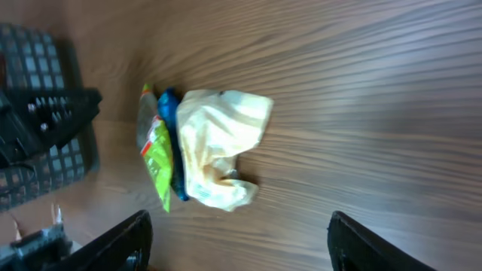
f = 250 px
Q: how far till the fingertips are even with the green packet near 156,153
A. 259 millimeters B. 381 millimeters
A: A.
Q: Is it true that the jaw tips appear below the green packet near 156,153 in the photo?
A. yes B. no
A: A.
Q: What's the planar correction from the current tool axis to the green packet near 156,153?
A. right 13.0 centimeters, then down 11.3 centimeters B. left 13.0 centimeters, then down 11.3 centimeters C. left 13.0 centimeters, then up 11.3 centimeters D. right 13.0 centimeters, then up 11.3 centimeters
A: B.
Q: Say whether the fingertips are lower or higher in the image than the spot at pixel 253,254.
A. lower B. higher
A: B.
